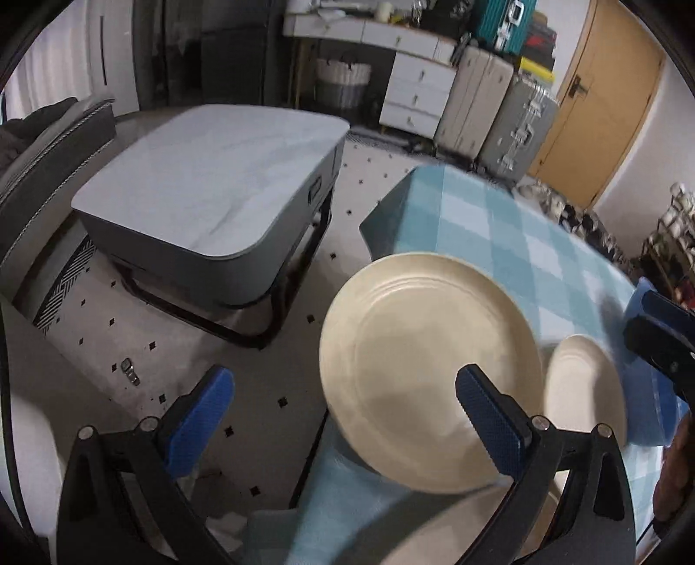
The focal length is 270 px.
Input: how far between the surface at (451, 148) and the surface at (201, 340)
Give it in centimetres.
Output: 159.7 centimeters
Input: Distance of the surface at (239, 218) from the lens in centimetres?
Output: 37.5 centimeters
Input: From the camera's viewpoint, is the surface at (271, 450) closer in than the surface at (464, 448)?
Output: no
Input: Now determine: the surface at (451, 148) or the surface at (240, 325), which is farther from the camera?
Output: the surface at (451, 148)
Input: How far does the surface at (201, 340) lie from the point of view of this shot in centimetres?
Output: 59.3 centimeters
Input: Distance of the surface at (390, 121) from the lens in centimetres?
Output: 134.6 centimeters
